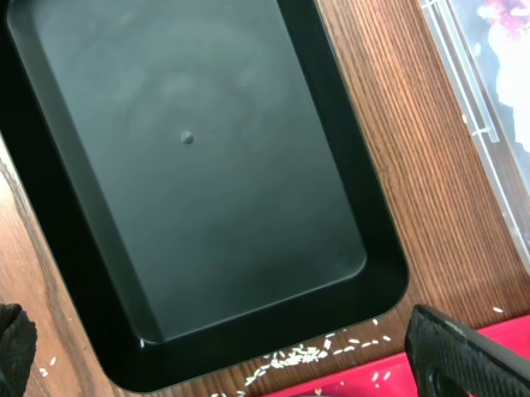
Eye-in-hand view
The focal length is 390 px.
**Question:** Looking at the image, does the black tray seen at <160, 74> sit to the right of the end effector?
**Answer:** no

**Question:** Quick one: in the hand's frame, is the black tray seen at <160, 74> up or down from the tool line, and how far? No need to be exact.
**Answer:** Shift 0.03 m up.

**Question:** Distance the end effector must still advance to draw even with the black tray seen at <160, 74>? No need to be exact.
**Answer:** Still 0.19 m.

